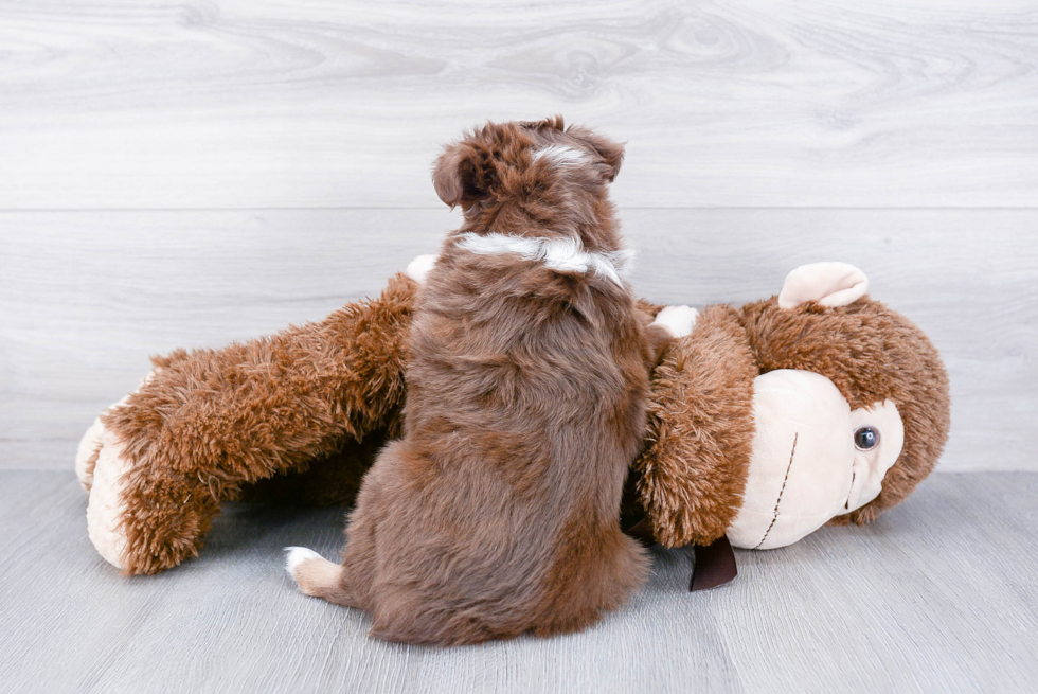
Query: Need the plush monkey toy at (693, 481)'s length.
Result: 20.0in
Query: need width of the plush monkey toy at (693, 481)
Result: 8.2in
Query: distance camera the brown ribbon at (703, 558)
Result: 22.6in
Query: i need the depth for the brown puppy
Result: 19.6in
